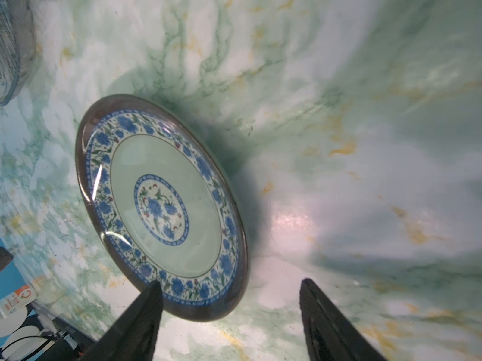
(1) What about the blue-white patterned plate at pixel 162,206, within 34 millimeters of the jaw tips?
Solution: No
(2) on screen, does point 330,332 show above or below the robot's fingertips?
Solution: Below
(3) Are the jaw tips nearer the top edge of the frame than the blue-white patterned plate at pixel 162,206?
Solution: No
